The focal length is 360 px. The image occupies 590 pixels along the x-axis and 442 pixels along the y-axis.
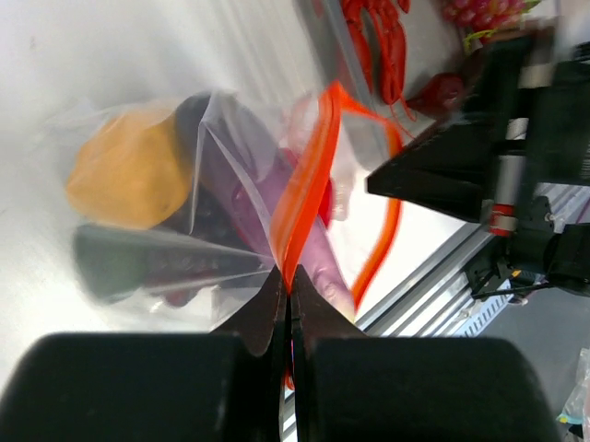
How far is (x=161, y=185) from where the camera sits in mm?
317

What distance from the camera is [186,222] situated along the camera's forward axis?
33.3cm

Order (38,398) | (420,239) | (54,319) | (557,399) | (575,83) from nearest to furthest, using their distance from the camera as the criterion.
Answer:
(38,398) → (575,83) → (54,319) → (420,239) → (557,399)

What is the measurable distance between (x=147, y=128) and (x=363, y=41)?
0.224 meters

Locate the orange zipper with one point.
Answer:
[305,180]

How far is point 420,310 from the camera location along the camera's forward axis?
48.6 centimetres

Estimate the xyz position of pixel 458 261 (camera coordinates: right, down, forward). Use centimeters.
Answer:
(23.0, 5.3, 50.6)

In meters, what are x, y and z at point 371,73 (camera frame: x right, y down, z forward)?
(0.081, -0.165, 0.389)

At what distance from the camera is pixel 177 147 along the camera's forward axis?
319mm

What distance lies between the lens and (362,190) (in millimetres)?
416

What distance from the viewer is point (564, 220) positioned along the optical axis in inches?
24.02

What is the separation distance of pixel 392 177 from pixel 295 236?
11.7cm

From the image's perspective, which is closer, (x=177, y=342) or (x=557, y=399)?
(x=177, y=342)

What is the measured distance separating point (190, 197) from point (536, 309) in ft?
1.972

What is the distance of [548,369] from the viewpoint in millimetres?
640

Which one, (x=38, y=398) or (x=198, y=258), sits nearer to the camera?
(x=38, y=398)

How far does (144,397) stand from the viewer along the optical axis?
3.1 centimetres

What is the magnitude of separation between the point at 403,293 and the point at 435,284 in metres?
0.055
